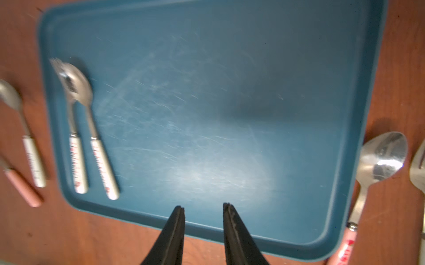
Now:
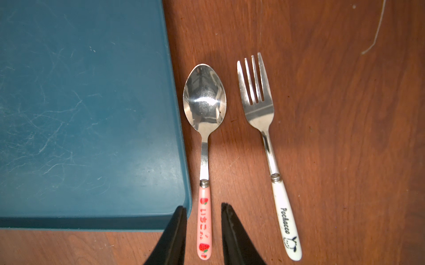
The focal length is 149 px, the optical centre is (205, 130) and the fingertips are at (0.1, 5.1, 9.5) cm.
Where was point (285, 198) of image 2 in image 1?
out of view
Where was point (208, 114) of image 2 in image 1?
[377, 172]
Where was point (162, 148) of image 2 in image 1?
[316, 188]
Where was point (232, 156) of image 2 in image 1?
[383, 207]
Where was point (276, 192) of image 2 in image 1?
out of view
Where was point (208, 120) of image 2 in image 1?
[376, 177]
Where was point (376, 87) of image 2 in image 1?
out of view
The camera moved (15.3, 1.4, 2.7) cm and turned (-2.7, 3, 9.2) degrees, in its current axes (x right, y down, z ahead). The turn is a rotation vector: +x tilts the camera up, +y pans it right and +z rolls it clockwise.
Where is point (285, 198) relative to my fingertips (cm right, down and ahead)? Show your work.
Same point in image 1: out of view, so can't triangulate
Depth ≈ 12.8 cm
Right of the camera ≈ 6.9 cm
Down from the camera ≈ 5.5 cm
Offset = (right, down, depth) - fingertips = (6.9, 5.5, 12.8) - (0.1, 5.1, 9.5) = (6.8, 0.4, 3.3) cm
Between the fingers? no
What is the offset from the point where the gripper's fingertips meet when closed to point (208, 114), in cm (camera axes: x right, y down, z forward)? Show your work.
Same point in image 1: (377, 172)
Lens distortion: small
Corrected for the turn = (377, 172) rotated by (2.7, -3, -9.2) degrees = (362, 137)
Parallax in x = 362 - 208 = 154 px
Pixels from centre = 362 - 205 = 157 px
Depth = (focal length * move right - pixels from centre * move ahead) / parallax = (149 * 15.3 - 157 * 2.7) / 154 = (2279.7 - 423.9) / 154 = 1855.8 / 154 = 12.1 cm
Right of the camera = (x - centre x) * depth / focal length = (208 - 205) * 12.1 / 149 = 0.2 cm
Down from the camera = (y - centre y) * depth / focal length = (114 - 130) * 12.1 / 149 = -1.3 cm
Offset = (right, down, depth) - fingertips = (0.2, -1.3, 12.1) - (0.1, 5.1, 9.5) = (0.1, -6.4, 2.6) cm
Between the fingers? no
